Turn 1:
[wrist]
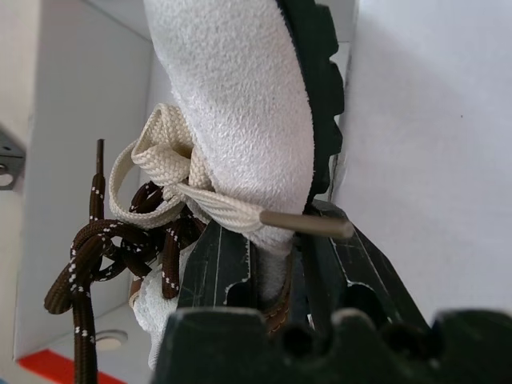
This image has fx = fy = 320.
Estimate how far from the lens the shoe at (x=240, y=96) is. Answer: 2.4 inches or so.
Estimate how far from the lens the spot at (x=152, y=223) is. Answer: Roughly 3.9 inches from the viewpoint.
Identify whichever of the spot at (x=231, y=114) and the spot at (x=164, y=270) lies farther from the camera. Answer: Farther: the spot at (x=164, y=270)
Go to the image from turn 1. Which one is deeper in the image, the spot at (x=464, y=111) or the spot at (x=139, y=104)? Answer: The spot at (x=139, y=104), by depth.
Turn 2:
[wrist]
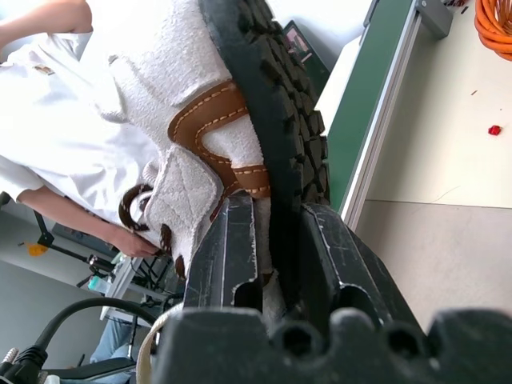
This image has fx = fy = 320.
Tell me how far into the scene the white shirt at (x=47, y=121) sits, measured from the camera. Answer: Its depth is about 31.1 inches.
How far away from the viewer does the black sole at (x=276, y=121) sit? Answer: Its depth is about 3.3 inches.
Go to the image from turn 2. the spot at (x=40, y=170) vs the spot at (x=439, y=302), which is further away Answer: The more distant is the spot at (x=40, y=170).
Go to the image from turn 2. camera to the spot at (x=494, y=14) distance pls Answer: 10.9 inches.
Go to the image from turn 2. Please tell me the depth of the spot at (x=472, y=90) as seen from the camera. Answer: I'd estimate 13.3 inches.
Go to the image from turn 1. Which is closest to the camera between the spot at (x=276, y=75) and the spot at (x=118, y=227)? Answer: The nearer one is the spot at (x=276, y=75).
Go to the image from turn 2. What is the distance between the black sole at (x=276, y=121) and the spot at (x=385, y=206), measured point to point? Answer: The distance is about 12.4 inches.
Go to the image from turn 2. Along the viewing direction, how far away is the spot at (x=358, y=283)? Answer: 2.5 inches or so.
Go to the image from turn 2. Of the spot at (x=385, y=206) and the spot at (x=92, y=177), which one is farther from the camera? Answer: The more distant is the spot at (x=92, y=177).
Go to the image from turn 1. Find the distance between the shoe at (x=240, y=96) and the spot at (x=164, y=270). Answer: About 2.4 inches apart.
